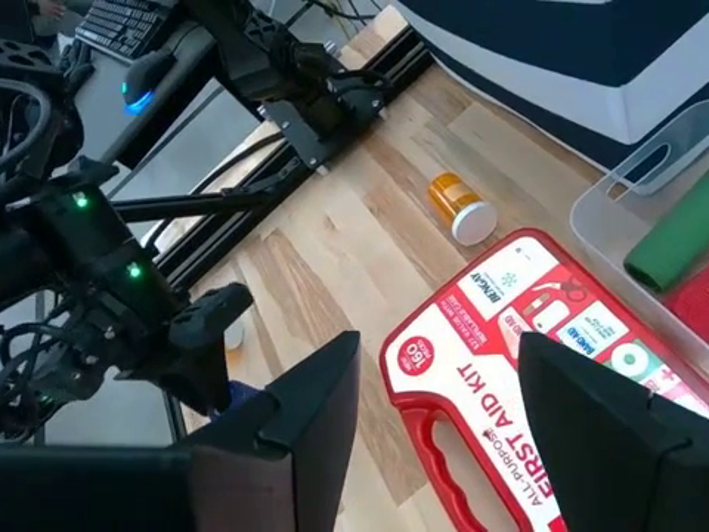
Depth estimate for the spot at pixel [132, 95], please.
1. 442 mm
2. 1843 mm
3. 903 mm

3. 903 mm

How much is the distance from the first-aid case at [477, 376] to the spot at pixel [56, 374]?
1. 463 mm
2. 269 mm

2. 269 mm

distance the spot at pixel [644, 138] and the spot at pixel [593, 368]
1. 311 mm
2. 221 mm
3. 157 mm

1. 311 mm

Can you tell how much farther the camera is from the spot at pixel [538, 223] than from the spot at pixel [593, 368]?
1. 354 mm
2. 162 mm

1. 354 mm

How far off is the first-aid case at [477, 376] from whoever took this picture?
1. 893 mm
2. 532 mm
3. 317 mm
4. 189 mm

3. 317 mm

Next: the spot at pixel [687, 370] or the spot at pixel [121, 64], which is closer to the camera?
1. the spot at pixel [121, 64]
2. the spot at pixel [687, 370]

2. the spot at pixel [687, 370]

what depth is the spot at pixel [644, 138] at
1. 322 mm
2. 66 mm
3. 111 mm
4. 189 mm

1. 322 mm

